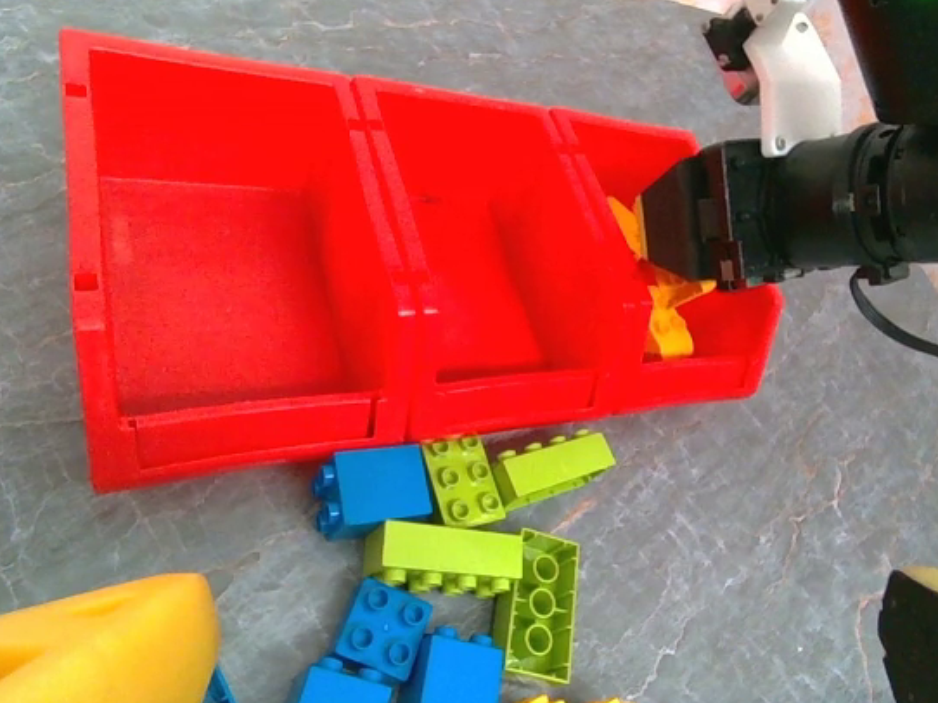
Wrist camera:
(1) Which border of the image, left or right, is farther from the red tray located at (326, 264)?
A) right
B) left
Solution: A
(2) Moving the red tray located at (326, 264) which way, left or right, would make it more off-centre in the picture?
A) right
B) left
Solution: B
